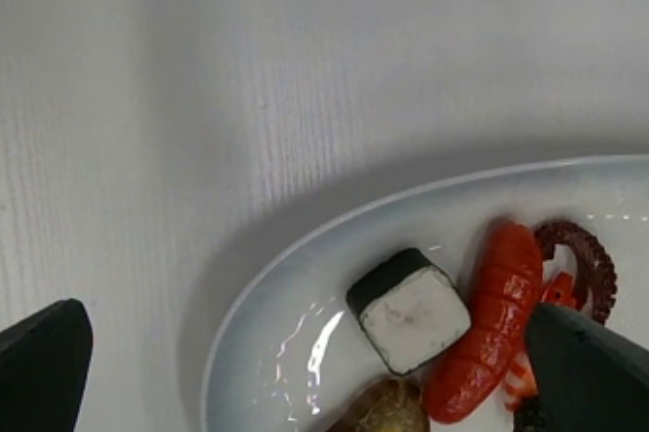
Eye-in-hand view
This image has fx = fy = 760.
Prompt: To push the red sausage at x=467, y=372 aside, should the gripper travel along the right or left part of the frame?
Response: Right

Prompt: Would the red sausage sit on the right once the photo is rotated through 180 degrees?
Response: No

